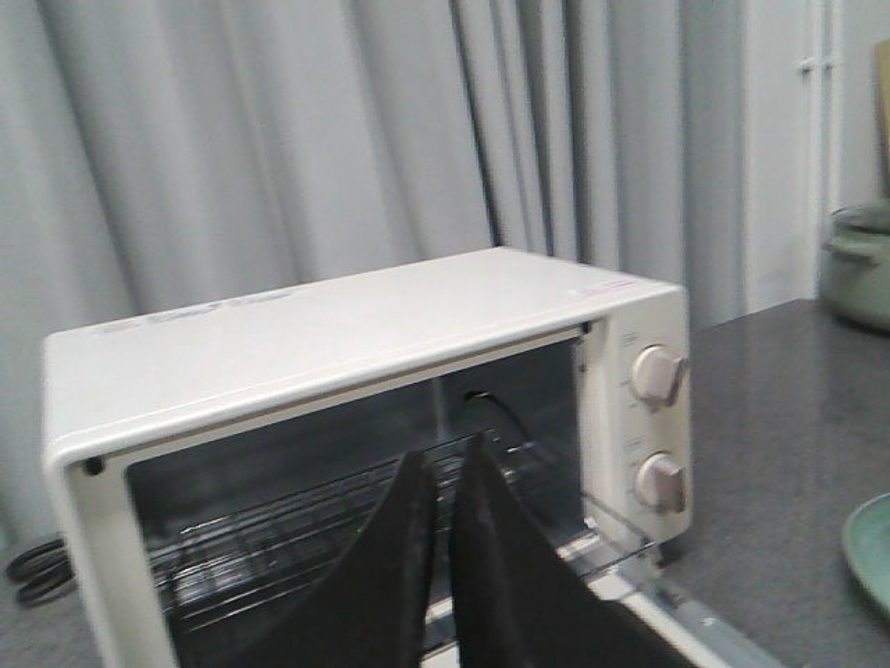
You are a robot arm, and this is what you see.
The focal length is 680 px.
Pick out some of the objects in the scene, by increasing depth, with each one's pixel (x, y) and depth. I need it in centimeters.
- gray curtain: [156, 155]; 59.1 cm
- green pot: [855, 259]; 85.6 cm

